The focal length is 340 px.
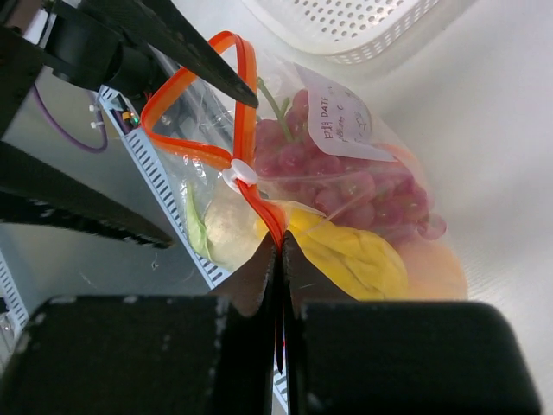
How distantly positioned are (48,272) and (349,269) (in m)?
0.579

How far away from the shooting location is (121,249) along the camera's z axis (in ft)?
1.611

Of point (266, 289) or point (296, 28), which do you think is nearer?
point (266, 289)

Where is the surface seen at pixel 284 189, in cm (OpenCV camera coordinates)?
(0.4, -0.6, 17.8)

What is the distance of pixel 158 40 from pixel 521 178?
1.093 ft

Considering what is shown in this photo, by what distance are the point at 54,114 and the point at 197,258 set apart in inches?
15.00

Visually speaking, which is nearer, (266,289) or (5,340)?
(266,289)

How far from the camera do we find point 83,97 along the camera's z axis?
21.50 inches

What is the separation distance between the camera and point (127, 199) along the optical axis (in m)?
0.497

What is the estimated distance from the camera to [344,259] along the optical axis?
15.4cm

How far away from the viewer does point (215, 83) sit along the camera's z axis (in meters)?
0.127

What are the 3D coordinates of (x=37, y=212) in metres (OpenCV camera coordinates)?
(-0.069, 0.004, 0.096)

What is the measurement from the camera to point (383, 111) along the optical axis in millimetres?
359

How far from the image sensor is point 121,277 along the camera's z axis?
0.487 metres

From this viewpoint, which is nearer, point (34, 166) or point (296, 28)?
point (34, 166)

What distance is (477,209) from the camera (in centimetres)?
31.9

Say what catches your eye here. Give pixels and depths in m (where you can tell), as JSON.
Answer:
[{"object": "yellow fruit", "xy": [354, 254], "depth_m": 0.155}, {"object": "orange fruit", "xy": [436, 269]}]

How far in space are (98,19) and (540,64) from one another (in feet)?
1.489
